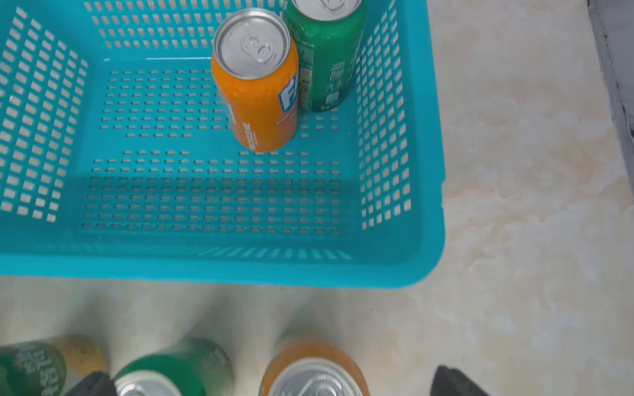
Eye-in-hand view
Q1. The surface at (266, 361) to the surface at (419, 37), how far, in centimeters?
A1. 26.5

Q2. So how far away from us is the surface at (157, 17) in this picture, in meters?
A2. 0.307

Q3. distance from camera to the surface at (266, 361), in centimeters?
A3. 28.4

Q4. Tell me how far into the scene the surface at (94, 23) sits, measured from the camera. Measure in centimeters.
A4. 29.9

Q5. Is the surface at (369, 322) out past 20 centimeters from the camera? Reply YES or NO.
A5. YES

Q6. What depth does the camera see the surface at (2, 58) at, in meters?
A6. 0.237

